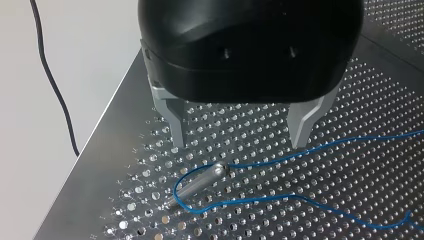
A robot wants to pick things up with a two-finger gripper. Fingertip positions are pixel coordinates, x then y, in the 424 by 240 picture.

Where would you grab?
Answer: [[191, 163], [222, 192]]

